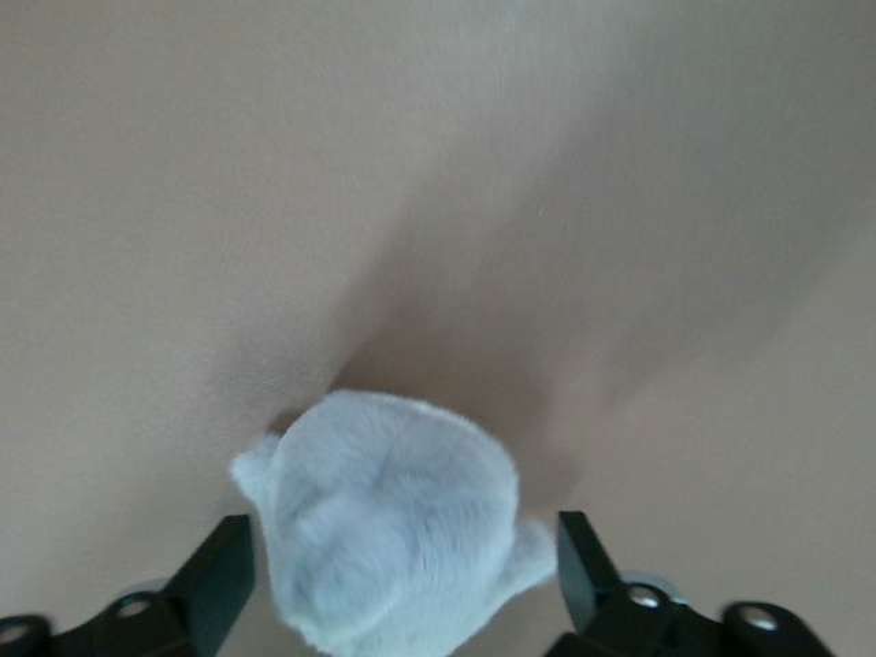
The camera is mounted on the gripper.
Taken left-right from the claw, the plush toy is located 0.006 meters to the left.
